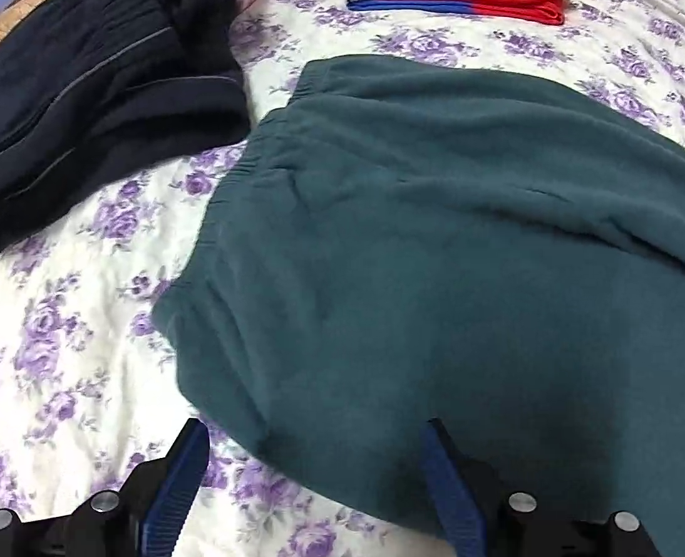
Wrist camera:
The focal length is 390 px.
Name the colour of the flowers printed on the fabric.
Purple
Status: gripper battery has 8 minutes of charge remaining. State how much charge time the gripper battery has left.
8 minutes
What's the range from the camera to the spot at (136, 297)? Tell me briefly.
I'd say 18.7 centimeters.
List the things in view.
A dark green garment with an elastic edge, a black garment with thin pale piping, a folded red and blue cloth item, a floral sheet and two gripper fingers.
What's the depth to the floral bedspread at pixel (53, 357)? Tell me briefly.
It's about 16.9 centimeters away.
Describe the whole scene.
A dark green garment with a gathered elastic edge is spread out on a white sheet printed with purple flowers. A black garment lies at the upper left, and something folded in red and blue sits at the top edge. Two black and blue gripper fingers reach in from the bottom.
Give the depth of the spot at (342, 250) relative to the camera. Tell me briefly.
About 17.1 centimeters.
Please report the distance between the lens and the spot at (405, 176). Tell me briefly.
Approximately 17.8 centimeters.
